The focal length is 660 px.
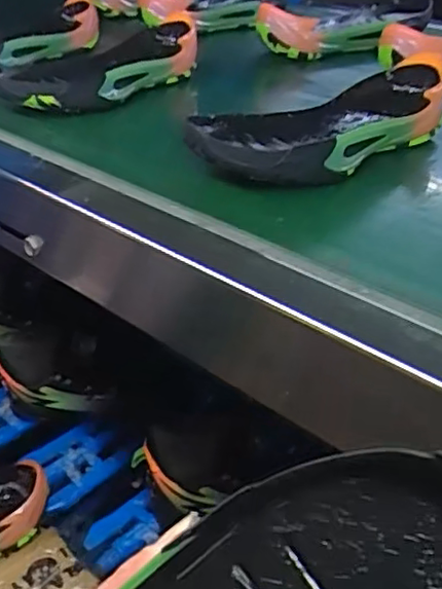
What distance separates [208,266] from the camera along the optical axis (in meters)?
0.390

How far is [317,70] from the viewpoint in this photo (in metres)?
0.759

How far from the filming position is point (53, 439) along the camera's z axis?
32.60 inches

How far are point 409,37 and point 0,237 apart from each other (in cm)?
44.1

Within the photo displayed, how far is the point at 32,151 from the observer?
553 mm

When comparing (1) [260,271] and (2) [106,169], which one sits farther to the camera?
(2) [106,169]

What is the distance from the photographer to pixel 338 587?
0.213 meters

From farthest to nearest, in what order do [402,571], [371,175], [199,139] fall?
[371,175] > [199,139] > [402,571]

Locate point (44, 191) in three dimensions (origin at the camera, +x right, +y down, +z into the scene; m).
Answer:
(-0.131, -0.077, 0.489)

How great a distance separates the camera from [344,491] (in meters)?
0.222

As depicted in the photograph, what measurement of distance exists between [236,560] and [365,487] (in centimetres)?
5.3

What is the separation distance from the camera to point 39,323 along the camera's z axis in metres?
0.899

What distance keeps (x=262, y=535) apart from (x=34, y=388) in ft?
2.072

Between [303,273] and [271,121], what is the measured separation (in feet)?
0.673

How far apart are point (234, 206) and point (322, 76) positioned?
0.333 metres

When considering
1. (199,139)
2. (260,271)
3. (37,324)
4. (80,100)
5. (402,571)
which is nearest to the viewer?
(402,571)

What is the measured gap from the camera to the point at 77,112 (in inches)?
24.68

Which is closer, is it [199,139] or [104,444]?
[199,139]

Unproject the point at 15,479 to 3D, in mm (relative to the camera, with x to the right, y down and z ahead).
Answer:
(-219, 197, 695)

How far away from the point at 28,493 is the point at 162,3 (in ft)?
2.011

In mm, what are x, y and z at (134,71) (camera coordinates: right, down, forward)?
(-87, -223, 660)

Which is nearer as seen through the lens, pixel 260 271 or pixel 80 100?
pixel 260 271

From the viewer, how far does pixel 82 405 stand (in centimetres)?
82.2
